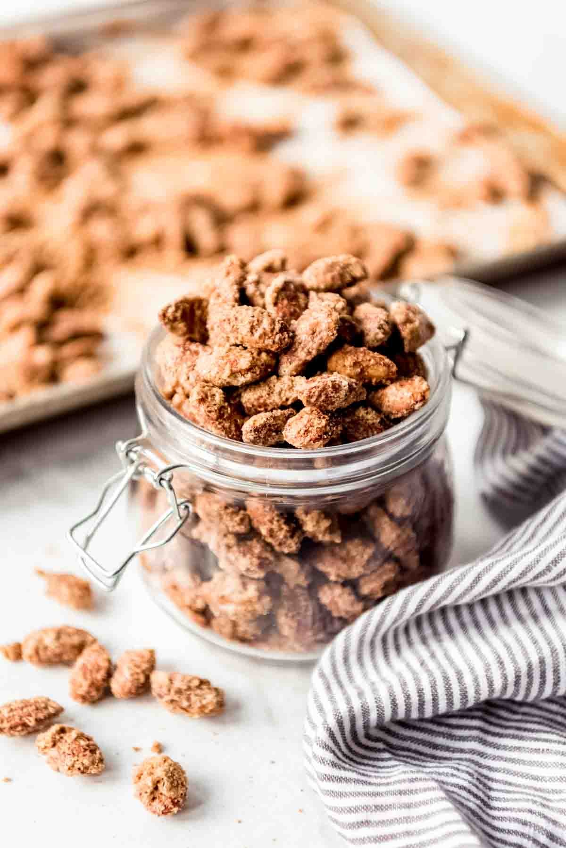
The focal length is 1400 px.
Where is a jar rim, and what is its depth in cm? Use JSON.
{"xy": [294, 457], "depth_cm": 42.7}
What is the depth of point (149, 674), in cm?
47.2
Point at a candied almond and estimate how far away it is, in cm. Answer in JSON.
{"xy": [249, 328], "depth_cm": 43.1}
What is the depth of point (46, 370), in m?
0.578
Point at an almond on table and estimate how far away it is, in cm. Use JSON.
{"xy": [70, 751], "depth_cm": 44.2}
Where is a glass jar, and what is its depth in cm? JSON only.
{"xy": [282, 520], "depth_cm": 43.8}
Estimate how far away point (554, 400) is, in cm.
51.9
